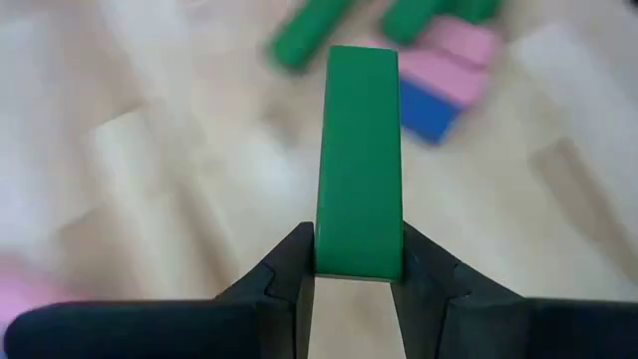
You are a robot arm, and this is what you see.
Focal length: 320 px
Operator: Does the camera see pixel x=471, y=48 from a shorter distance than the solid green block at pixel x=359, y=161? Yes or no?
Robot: no
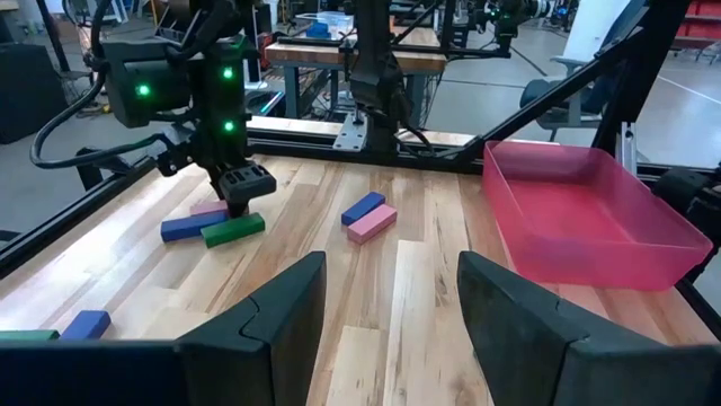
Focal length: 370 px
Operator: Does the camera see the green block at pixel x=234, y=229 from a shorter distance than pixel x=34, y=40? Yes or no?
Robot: yes
